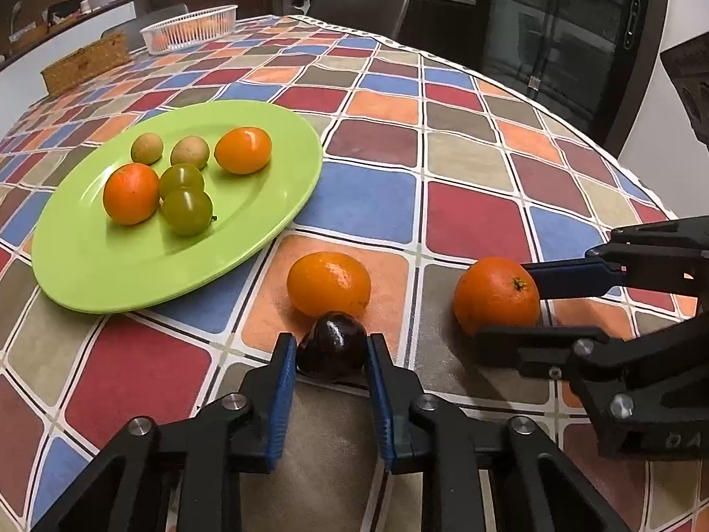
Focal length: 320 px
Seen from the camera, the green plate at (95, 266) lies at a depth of 14.8 centimetres.
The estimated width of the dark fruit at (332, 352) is 2.5 centimetres.
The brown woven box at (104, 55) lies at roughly 53.3 centimetres from the camera.
